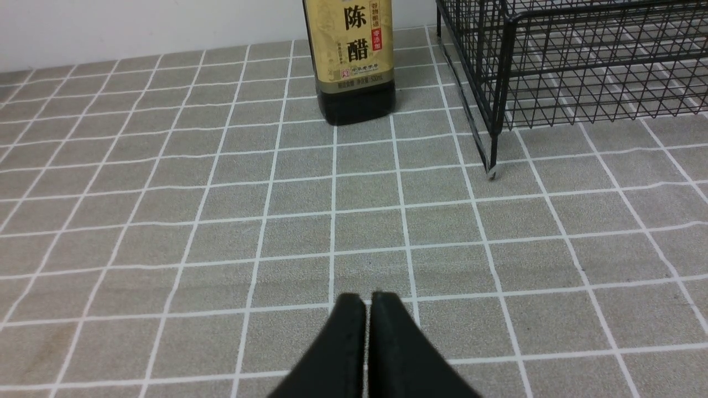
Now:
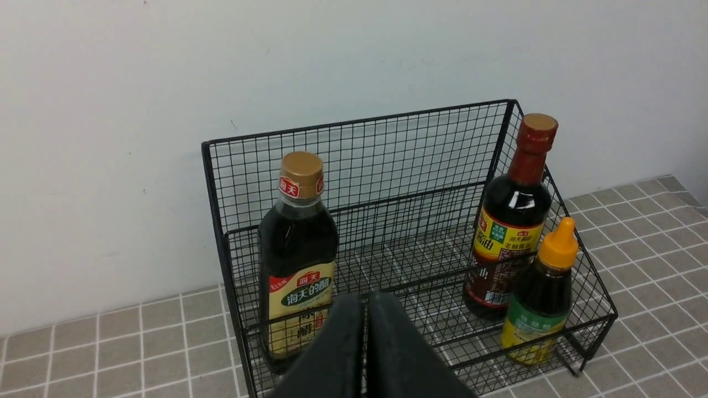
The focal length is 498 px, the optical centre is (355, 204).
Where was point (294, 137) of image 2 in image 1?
out of view
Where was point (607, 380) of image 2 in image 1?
out of view
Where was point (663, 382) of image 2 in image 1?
out of view
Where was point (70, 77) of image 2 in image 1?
out of view
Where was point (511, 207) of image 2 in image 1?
out of view
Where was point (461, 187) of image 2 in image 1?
out of view
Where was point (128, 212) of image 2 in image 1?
out of view
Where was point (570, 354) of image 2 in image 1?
out of view
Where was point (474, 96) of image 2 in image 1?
out of view
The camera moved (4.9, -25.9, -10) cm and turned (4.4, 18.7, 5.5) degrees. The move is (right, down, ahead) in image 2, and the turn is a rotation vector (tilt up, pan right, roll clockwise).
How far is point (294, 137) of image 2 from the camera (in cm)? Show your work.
Same point in image 1: out of view, so can't triangulate
Depth: about 54.6 cm
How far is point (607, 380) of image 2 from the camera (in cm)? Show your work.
Same point in image 1: out of view, so can't triangulate
Depth: about 58.4 cm
